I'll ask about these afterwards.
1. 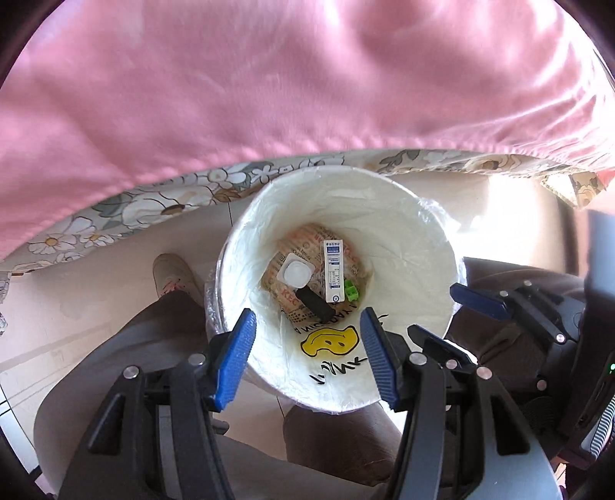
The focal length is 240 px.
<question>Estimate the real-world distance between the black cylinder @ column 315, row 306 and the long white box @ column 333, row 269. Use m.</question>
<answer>0.076 m.</answer>
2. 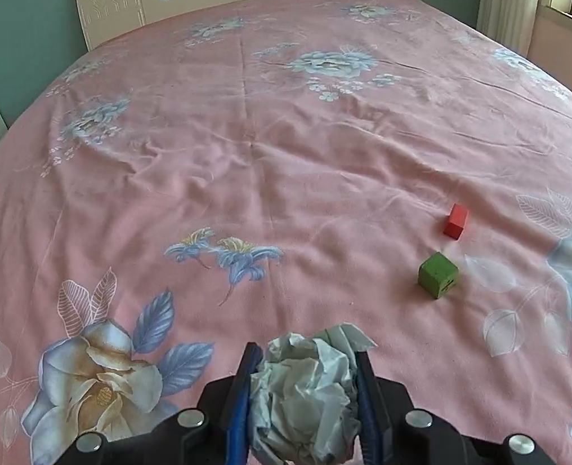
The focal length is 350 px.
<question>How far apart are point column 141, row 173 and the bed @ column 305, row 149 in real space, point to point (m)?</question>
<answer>0.259 m.</answer>
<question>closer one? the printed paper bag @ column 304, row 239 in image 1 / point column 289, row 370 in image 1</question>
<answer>Point column 289, row 370 in image 1.</answer>
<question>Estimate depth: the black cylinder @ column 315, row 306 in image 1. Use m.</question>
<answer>0.438 m.</answer>
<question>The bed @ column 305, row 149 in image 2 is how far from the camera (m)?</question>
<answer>0.509 m.</answer>
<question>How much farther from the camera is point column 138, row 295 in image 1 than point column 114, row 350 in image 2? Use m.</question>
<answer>0.112 m.</answer>
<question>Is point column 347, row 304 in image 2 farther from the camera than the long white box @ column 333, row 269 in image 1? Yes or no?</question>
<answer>No.</answer>
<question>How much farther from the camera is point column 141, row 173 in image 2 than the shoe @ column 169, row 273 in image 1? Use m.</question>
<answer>0.099 m.</answer>
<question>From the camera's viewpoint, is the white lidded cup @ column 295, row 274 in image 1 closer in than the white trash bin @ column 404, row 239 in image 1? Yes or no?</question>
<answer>No.</answer>
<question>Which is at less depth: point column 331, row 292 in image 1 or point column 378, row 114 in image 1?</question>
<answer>Point column 378, row 114 in image 1.</answer>
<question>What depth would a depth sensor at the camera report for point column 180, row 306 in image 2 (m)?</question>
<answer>0.342 m.</answer>
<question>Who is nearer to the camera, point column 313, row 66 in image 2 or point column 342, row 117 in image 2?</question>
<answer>Point column 342, row 117 in image 2.</answer>
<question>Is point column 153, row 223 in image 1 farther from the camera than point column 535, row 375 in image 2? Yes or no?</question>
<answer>No.</answer>
